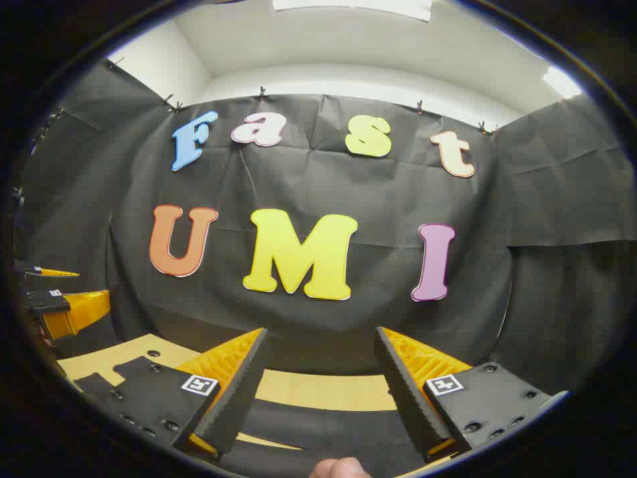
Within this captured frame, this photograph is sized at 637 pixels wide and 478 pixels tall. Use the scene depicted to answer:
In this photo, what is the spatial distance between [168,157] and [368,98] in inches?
39.37

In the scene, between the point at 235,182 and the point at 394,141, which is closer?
the point at 235,182

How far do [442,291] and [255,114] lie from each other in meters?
1.119

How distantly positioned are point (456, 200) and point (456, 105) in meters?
0.877

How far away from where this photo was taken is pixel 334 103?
0.811 m

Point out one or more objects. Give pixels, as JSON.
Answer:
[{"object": "dark jeans", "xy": [328, 428]}]

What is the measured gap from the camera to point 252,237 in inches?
26.24

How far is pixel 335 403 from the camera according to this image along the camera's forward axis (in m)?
0.434

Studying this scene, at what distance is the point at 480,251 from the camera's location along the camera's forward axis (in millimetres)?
668

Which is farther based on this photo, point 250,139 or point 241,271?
point 250,139

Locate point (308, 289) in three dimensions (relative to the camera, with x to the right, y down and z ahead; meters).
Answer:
(-0.030, 0.173, 0.629)

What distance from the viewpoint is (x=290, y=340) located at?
60.4 centimetres

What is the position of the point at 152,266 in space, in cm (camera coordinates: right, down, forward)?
(-62.8, 11.2, 61.7)

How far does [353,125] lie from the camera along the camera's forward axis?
790 millimetres

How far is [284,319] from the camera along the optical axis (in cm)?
60.8

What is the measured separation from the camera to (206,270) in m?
0.643

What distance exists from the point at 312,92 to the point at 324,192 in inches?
27.32
